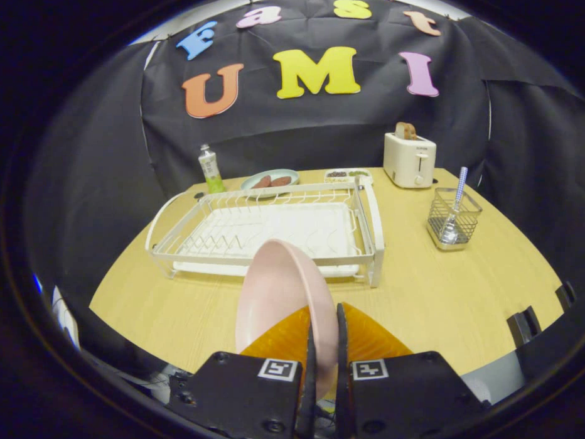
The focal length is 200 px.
- point x=491, y=176 depth (from camera): 24.5 in
- point x=360, y=342 to point x=461, y=252 straight line: 13.9 in
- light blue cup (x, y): not in frame
